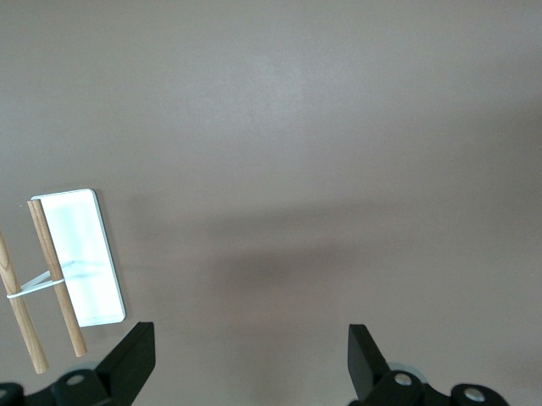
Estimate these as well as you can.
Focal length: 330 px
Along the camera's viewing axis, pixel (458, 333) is 590 mm out.
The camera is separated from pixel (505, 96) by 499 mm.
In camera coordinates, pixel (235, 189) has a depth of 538 mm.
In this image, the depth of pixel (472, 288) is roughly 570 mm.
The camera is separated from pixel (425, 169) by 526 mm.
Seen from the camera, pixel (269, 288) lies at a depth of 576 mm.
